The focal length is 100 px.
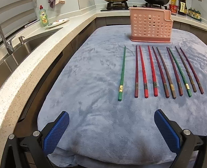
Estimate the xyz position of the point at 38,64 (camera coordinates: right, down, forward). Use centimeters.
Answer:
(-18.4, -5.2, 25.1)

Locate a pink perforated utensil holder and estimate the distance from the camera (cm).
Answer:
[151, 25], 33.1 cm

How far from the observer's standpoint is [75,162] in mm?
161

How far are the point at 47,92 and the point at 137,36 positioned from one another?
399 mm

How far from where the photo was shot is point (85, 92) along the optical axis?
247 mm

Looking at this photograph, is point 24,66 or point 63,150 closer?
point 63,150

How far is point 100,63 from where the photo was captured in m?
0.32

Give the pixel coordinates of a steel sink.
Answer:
(2,65)

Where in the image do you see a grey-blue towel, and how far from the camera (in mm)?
(93, 114), 204 mm

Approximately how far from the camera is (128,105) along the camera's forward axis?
20.6 centimetres

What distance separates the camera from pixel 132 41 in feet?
1.32

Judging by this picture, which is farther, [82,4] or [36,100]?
[82,4]

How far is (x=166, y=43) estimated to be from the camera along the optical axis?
0.37m

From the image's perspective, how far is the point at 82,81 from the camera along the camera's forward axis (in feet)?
0.90

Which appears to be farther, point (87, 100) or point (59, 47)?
point (59, 47)

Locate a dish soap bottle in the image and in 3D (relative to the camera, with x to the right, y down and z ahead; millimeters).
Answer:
(43, 16), at (-568, -604, 689)

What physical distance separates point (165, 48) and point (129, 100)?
0.28 metres

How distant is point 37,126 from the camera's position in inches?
8.97

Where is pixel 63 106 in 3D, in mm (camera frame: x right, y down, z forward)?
(-95, 53, 227)

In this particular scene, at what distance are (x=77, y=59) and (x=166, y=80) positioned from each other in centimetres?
29.3

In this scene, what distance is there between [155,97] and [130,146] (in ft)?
0.39
